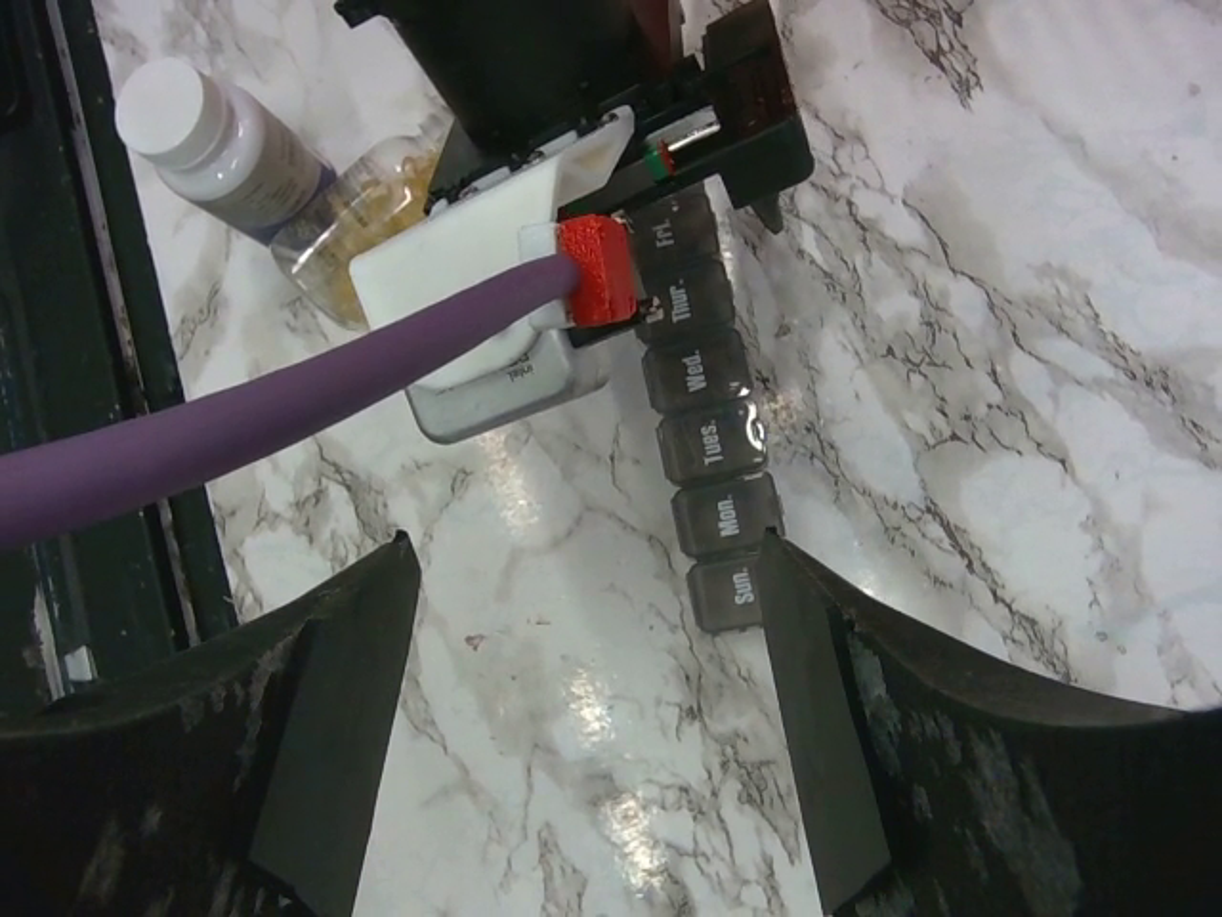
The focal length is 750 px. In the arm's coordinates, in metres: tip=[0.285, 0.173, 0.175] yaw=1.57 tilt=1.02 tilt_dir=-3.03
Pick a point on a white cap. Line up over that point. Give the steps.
White cap: at (172, 113)
Going straight down, the gripper lands at: (674, 564)
Offset right in the image: about -0.172 m
Offset up in the image: about 0.166 m
Image right, in the arm's axes = (cos(yaw), sin(yaw)) = (cos(1.57), sin(1.57)) = (0.001, 1.000)
Image up, in the arm's axes = (-sin(yaw), cos(yaw)) = (-1.000, 0.001)
Move = offset right * image right + offset up * image up = -0.172 * (0.001, 1.000) + 0.166 * (-1.000, 0.001) = (-0.166, -0.172) m
New position = tip + move = (0.285, 0.173) + (-0.166, -0.172) = (0.119, 0.001) m
Distance to move = sqrt((-0.166)^2 + (-0.172)^2) = 0.239 m
Already lined up (within 0.02 m)? 0.239 >= 0.02, so no
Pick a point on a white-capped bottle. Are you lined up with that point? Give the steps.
White-capped bottle: at (218, 148)
Going straight down, the gripper lands at: (674, 564)
Offset right in the image: about -0.162 m
Offset up in the image: about 0.159 m
Image right, in the arm's axes = (cos(yaw), sin(yaw)) = (cos(1.57), sin(1.57)) = (0.001, 1.000)
Image up, in the arm's axes = (-sin(yaw), cos(yaw)) = (-1.000, 0.001)
Move = offset right * image right + offset up * image up = -0.162 * (0.001, 1.000) + 0.159 * (-1.000, 0.001) = (-0.159, -0.162) m
New position = tip + move = (0.285, 0.173) + (-0.159, -0.162) = (0.126, 0.011) m
Distance to move = sqrt((-0.159)^2 + (-0.162)^2) = 0.227 m
Lined up (within 0.02 m)? 0.227 >= 0.02, so no
